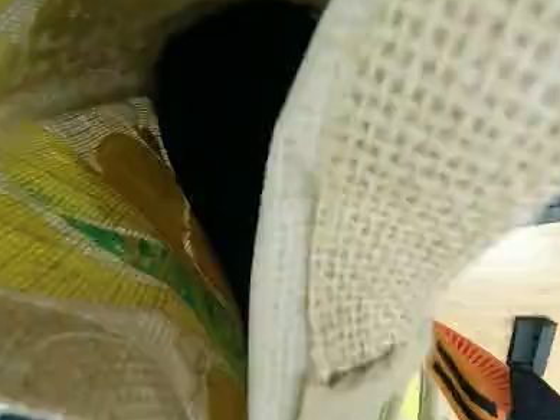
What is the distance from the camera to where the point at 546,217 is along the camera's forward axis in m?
0.29

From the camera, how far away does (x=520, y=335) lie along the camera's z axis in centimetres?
31.3

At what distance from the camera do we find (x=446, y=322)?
1.082ft

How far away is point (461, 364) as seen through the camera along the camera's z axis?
0.14 metres

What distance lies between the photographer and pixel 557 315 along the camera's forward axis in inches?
12.16

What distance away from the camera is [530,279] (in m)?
0.31

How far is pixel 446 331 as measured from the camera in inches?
6.19
